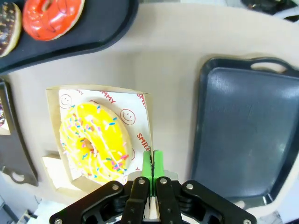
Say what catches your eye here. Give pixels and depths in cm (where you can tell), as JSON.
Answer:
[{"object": "red donut", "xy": [51, 14]}, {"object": "yellow donut", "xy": [95, 140], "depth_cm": 14.6}, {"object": "brown cardboard box", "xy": [140, 101], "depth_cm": 14.1}, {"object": "black tray", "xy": [248, 130], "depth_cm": 32.0}]

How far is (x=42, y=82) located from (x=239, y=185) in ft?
1.821

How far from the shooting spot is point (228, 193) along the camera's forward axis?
391 mm

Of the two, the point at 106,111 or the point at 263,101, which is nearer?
the point at 106,111

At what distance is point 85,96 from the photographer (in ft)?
0.500

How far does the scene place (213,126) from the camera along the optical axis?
326mm

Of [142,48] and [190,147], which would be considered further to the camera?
[190,147]

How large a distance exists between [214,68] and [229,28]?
0.080m

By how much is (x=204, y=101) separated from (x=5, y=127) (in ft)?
1.811

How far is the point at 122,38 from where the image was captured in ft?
0.923

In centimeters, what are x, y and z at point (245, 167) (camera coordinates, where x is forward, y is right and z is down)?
(35.4, 22.6, 12.3)

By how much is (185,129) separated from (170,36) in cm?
17.7

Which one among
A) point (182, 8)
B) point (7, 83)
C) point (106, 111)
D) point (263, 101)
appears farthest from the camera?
point (7, 83)

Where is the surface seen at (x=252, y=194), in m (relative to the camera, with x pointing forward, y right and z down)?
(0.389, 0.288, 0.223)

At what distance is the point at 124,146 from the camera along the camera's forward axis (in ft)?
0.483

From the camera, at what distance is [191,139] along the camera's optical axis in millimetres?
336

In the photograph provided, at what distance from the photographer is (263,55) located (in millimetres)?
254

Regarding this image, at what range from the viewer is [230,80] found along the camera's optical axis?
0.290m
